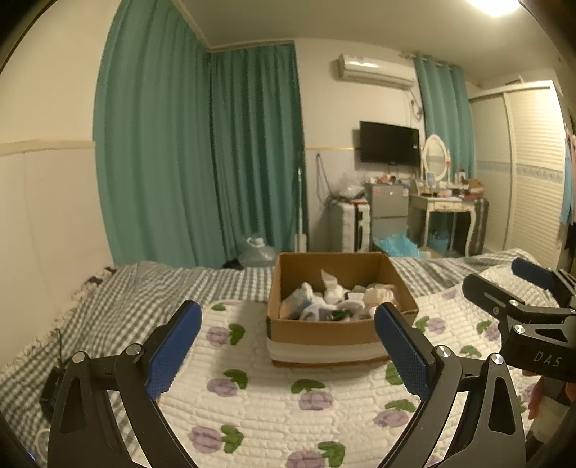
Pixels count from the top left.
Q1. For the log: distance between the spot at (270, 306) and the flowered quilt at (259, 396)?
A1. My estimate is 5.6 inches.

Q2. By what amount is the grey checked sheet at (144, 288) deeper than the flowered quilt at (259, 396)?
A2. My estimate is 7.8 inches.

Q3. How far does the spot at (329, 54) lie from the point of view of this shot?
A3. Its depth is about 68.5 inches.

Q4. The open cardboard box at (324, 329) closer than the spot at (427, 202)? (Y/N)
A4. Y

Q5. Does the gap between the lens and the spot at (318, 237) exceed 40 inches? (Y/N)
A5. Y

